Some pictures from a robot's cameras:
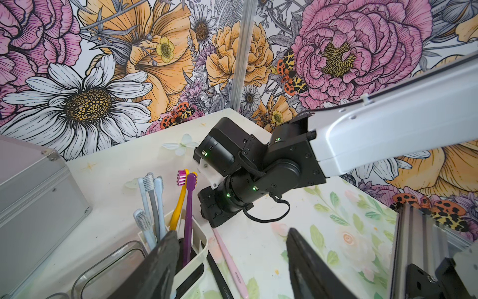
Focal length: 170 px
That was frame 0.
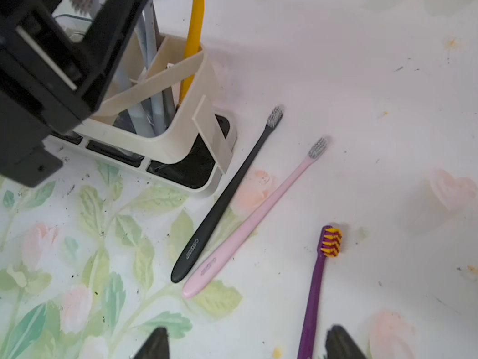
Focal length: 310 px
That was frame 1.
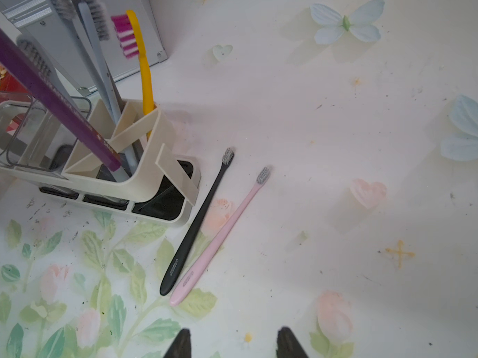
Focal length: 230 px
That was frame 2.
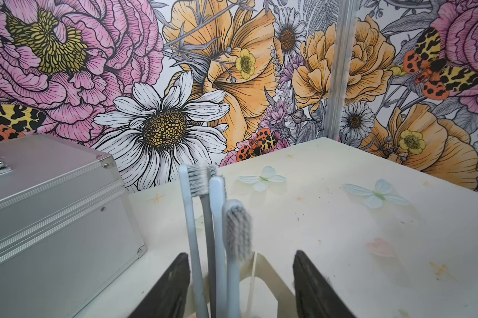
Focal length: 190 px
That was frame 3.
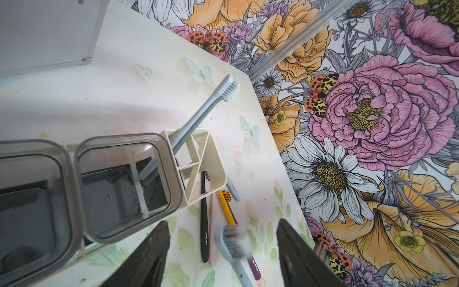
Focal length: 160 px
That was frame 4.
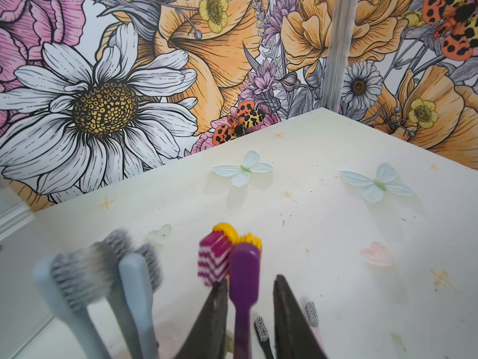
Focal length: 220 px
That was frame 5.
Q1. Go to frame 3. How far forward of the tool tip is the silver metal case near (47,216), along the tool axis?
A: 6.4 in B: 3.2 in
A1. B: 3.2 in

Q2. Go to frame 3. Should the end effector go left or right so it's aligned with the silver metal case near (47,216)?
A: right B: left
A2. B: left

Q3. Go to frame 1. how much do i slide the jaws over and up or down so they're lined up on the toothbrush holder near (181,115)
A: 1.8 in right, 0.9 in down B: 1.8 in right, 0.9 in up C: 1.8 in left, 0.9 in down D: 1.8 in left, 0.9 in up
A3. D: 1.8 in left, 0.9 in up

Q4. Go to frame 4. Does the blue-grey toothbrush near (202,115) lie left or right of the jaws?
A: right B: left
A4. B: left

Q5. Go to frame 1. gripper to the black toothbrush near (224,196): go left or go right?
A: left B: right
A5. A: left

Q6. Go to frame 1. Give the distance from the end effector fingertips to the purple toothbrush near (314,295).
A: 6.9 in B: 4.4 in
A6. A: 6.9 in

